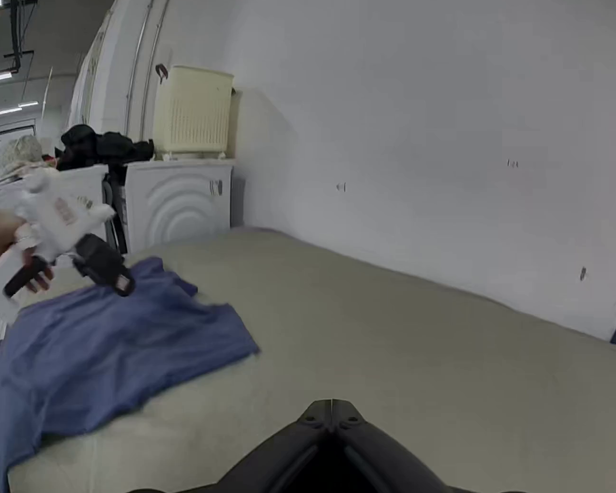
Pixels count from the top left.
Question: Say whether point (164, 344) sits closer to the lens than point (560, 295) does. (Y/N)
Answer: Y

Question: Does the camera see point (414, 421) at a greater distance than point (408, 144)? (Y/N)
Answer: N

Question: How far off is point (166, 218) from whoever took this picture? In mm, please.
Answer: 1123 millimetres

